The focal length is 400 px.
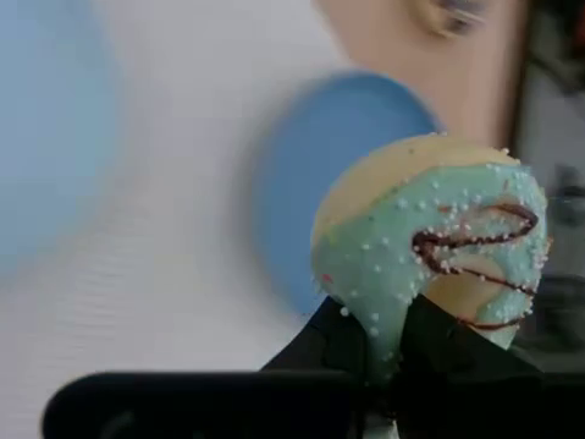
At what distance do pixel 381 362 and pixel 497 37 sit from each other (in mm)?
513

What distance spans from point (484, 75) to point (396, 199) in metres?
0.45

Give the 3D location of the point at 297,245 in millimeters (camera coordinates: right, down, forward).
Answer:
(4, 18, 282)

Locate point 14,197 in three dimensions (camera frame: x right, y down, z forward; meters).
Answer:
(-0.129, -0.010, 0.196)

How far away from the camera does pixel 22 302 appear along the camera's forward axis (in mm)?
204

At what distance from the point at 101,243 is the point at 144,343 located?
0.06 meters

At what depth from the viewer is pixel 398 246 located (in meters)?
0.08

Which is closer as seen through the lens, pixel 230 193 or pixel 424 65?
pixel 230 193

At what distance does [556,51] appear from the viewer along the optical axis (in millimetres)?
2134

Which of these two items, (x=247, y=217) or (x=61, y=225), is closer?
(x=61, y=225)

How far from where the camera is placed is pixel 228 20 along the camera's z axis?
0.26m

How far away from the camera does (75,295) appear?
216 millimetres

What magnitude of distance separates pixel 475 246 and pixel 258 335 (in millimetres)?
214

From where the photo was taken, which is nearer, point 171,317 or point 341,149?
point 171,317

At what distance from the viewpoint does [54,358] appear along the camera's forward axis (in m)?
0.21

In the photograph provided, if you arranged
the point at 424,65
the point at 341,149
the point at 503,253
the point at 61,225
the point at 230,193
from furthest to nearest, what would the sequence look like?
the point at 424,65 > the point at 341,149 > the point at 230,193 > the point at 61,225 > the point at 503,253

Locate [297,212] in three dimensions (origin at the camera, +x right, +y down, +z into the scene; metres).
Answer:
(0.004, -0.005, 0.283)

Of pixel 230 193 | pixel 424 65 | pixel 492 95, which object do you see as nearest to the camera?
pixel 230 193

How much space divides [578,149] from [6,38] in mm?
2631

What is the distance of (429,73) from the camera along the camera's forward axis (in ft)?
1.26

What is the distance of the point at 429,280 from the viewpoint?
79 millimetres

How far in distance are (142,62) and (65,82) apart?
0.04m

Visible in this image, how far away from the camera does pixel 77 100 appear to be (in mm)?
216
